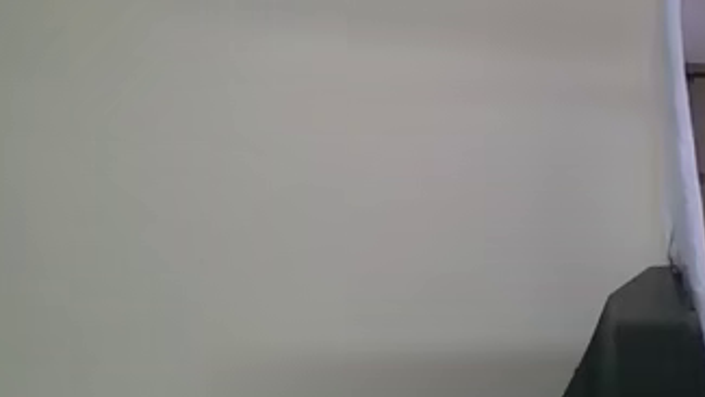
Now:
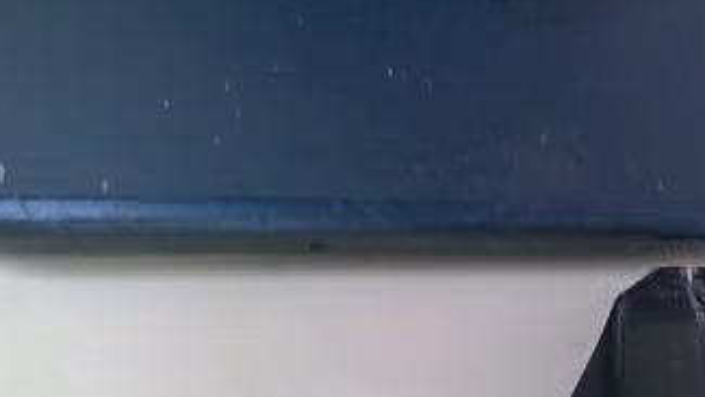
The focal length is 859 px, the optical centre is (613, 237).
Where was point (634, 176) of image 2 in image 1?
out of view
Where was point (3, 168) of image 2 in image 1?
out of view
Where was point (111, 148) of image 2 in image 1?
out of view
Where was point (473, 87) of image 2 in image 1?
out of view
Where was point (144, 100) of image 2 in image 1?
out of view
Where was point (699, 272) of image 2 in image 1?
on the gripper
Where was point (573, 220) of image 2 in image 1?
out of view
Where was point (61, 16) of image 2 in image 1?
out of view
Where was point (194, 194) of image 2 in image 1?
out of view
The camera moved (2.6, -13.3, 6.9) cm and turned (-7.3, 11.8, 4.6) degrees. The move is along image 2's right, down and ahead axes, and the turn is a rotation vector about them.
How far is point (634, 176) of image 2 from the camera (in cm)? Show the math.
Same point in image 1: out of view, so can't triangulate
Estimated depth ≈ 10.1 cm
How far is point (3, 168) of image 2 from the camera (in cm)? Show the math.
Same point in image 1: out of view, so can't triangulate
Estimated depth ≈ 8.5 cm
